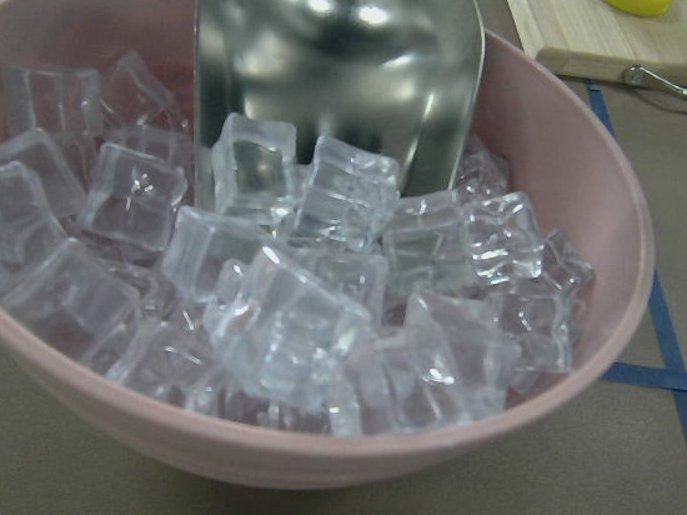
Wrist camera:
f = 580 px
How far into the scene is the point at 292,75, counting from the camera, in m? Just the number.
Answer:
0.196
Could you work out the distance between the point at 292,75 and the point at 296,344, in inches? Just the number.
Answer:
3.9
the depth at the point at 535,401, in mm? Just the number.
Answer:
129
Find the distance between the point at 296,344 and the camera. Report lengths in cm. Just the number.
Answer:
14.3
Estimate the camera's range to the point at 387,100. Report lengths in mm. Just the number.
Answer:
202
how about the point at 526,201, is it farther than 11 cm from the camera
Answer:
Yes
